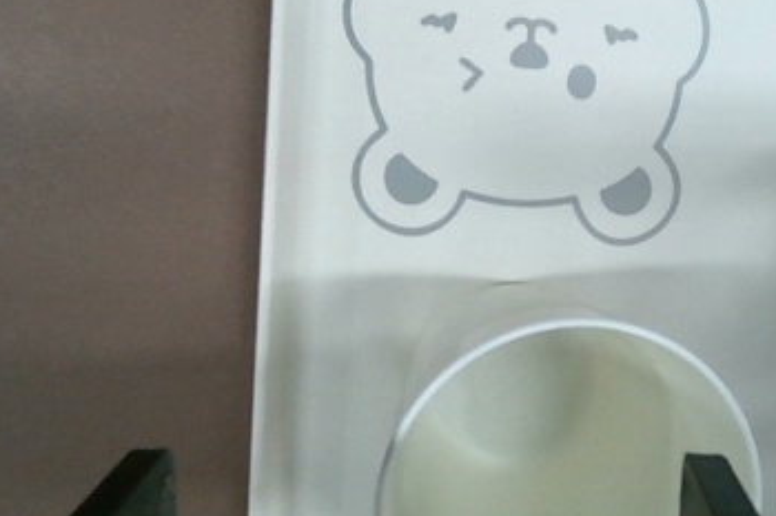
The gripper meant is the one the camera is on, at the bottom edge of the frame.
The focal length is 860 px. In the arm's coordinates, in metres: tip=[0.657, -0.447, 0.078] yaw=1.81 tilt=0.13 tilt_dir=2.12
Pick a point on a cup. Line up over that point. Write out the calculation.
Cup: pixel (550, 415)
Spot straight below the gripper: (411, 380)
Offset right in the picture ≈ 0.040 m
Offset up in the picture ≈ -0.013 m
Picture right, in the arm's axes = (cos(yaw), sin(yaw)) = (cos(1.81), sin(1.81)) = (-0.237, 0.972)
Picture up, in the arm's axes = (-sin(yaw), cos(yaw)) = (-0.972, -0.237)
Move = offset right * picture right + offset up * picture up = 0.040 * (-0.237, 0.972) + (-0.013) * (-0.972, -0.237) = (0.003, 0.042) m
Target = tip + move = (0.657, -0.447) + (0.003, 0.042) = (0.660, -0.405) m
Length of the move = sqrt(0.003^2 + 0.042^2) = 0.042 m
Lined up before the move (within 0.02 m)? 0.042 >= 0.02, so no
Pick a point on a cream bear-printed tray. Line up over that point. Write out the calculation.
Cream bear-printed tray: pixel (683, 100)
Spot straight below the gripper: (411, 380)
Offset right in the picture ≈ 0.080 m
Offset up in the picture ≈ 0.078 m
Picture right, in the arm's axes = (cos(yaw), sin(yaw)) = (cos(1.81), sin(1.81)) = (-0.237, 0.972)
Picture up, in the arm's axes = (-sin(yaw), cos(yaw)) = (-0.972, -0.237)
Move = offset right * picture right + offset up * picture up = 0.080 * (-0.237, 0.972) + 0.078 * (-0.972, -0.237) = (-0.095, 0.059) m
Target = tip + move = (0.657, -0.447) + (-0.095, 0.059) = (0.562, -0.388) m
Length of the move = sqrt((-0.095)^2 + 0.059^2) = 0.112 m
Lined up before the move (within 0.02 m)? 0.112 >= 0.02, so no
